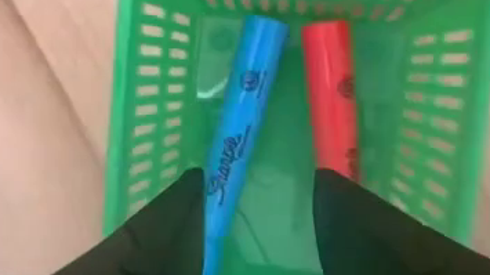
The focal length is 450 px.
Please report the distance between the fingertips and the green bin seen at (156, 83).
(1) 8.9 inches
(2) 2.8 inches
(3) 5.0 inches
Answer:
(2)
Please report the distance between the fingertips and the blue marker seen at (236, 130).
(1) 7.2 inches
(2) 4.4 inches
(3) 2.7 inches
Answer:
(3)
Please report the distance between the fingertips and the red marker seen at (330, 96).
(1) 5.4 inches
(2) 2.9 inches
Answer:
(2)
